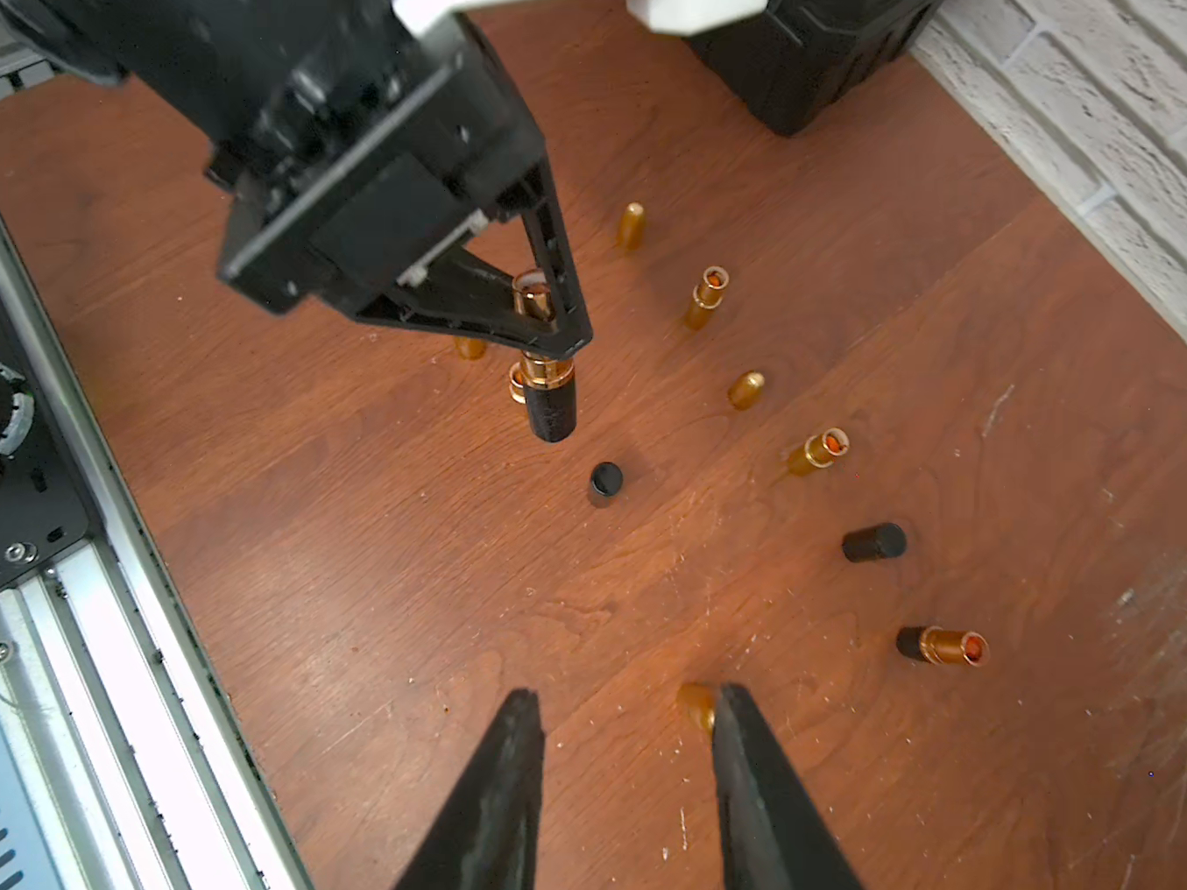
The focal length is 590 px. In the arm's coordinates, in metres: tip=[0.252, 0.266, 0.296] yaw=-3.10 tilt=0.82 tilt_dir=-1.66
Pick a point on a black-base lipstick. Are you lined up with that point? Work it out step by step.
Black-base lipstick: pixel (943, 644)
Spot straight below the gripper: (578, 647)
Offset right in the image ≈ 0.210 m
Offset up in the image ≈ 0.004 m
Image right, in the arm's axes = (cos(yaw), sin(yaw)) = (cos(-3.10), sin(-3.10)) = (-0.999, -0.042)
Image up, in the arm's axes = (-sin(yaw), cos(yaw)) = (0.042, -0.999)
Move = offset right × image right + offset up × image up = 0.210 × (-0.999, -0.042) + 0.004 × (0.042, -0.999) = (-0.210, -0.013) m
Target = tip + move = (0.252, 0.266) + (-0.210, -0.013) = (0.042, 0.253) m
Distance to move = √((-0.210)² + (-0.013)²) = 0.210 m
Lined up (within 0.02 m)? 0.210 ≥ 0.02, so no
